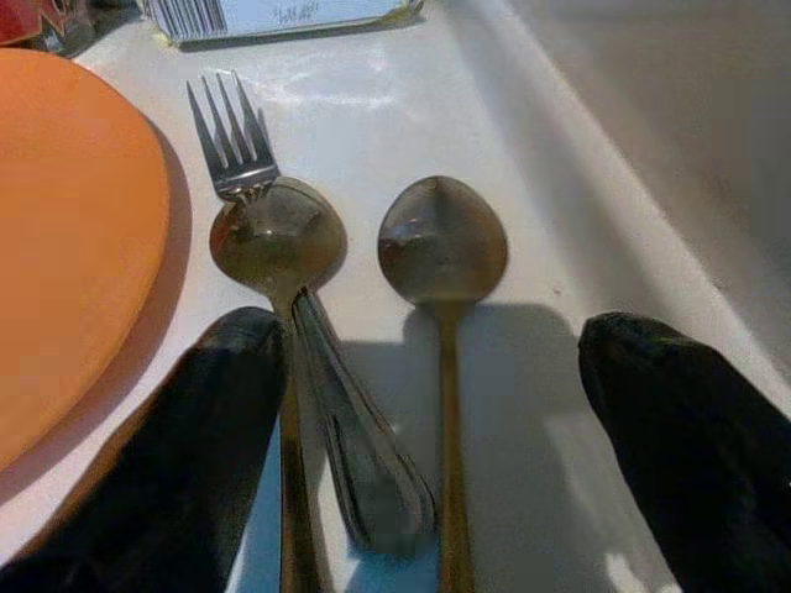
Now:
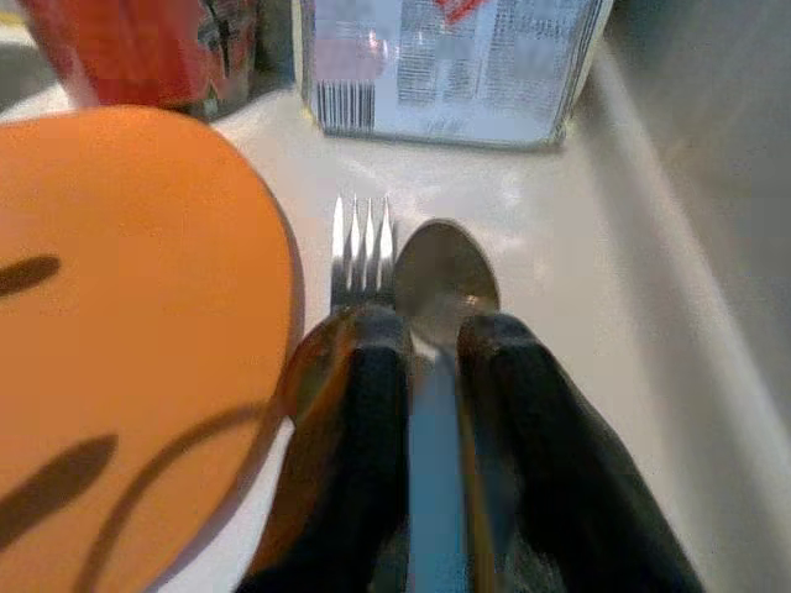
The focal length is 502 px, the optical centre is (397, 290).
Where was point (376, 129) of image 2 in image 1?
[230, 31]
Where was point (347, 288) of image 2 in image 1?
[227, 168]
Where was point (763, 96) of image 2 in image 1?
out of view
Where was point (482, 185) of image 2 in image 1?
[348, 61]
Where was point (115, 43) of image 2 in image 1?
out of view
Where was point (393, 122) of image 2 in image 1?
[245, 19]
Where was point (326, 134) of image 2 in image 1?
[183, 49]
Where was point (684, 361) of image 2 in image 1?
[543, 144]
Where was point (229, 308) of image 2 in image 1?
[106, 203]
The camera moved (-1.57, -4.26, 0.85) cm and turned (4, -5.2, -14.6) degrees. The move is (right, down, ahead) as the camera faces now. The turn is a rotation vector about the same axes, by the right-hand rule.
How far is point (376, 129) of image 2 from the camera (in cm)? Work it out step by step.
Match in image 1: (230, 31)
Lens distortion: small
With the camera's turn undone = (230, 31) rotated by (-4, 5.2, 14.6) degrees = (345, 52)
Shift in y = 52 − 129 = -77 px
Pixels from centre = 52 − 290 = -238 px
Depth = (focal length × move down − pixels from centre × move ahead) ÷ shift = (502 × (-4.26) − (-238) × 0.85) ÷ (-77) = (-2138.52 − (-202.3)) ÷ (-77) = -1936.22 ÷ (-77) = 25.1 cm
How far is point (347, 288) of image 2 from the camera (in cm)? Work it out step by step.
Match in image 1: (227, 168)
Lens distortion: small
With the camera's turn undone = (227, 168) rotated by (-4, 5.2, 14.6) degrees = (308, 175)
Shift in y = 175 − 288 = -113 px
Pixels from centre = 175 − 290 = -115 px
Depth = (focal length × move down − pixels from centre × move ahead) ÷ shift = (502 × (-4.26) − (-115) × 0.85) ÷ (-113) = (-2138.52 − (-97.75)) ÷ (-113) = -2040.77 ÷ (-113) = 18.1 cm
